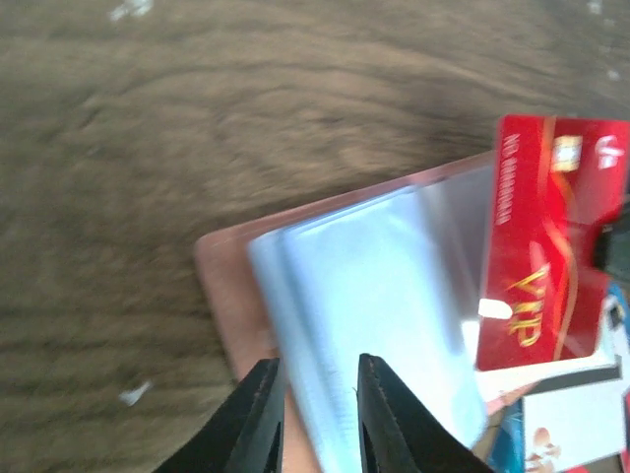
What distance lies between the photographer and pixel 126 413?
10.0cm

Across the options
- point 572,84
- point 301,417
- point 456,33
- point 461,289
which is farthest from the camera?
point 572,84

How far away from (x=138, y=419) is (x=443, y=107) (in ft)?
0.527

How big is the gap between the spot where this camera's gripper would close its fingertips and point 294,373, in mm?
21

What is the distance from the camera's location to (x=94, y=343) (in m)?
0.098

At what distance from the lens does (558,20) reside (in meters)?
0.221

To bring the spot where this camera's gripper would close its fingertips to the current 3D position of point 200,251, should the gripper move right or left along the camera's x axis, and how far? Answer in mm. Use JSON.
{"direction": "left", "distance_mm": 35}

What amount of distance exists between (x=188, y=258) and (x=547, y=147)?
11.7 centimetres

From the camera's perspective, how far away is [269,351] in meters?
0.119

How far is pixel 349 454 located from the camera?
0.118 metres

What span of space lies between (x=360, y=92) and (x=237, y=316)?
0.094 meters

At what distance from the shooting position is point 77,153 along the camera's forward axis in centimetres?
10.0

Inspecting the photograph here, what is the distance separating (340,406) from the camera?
0.385 ft

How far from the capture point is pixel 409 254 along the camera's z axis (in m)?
0.132

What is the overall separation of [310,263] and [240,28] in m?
0.080

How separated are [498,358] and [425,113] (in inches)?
3.93

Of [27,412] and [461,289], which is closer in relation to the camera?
[27,412]

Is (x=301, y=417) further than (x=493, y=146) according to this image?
No

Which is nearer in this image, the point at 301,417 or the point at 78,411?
the point at 78,411

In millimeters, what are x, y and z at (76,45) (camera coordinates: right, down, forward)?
(-65, -52, 102)

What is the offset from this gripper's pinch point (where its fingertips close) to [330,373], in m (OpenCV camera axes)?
(0.003, 0.006, 0.021)

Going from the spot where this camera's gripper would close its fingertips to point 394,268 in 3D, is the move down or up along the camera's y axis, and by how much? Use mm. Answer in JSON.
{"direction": "up", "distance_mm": 25}

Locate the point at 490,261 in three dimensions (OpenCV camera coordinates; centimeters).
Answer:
(5.6, 0.7, 12.6)

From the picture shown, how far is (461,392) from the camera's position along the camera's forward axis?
0.140 meters

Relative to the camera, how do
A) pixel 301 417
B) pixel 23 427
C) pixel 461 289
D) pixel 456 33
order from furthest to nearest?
pixel 456 33, pixel 461 289, pixel 301 417, pixel 23 427

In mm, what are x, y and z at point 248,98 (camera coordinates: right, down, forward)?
(-23, -46, 124)

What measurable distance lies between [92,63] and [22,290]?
0.202 ft
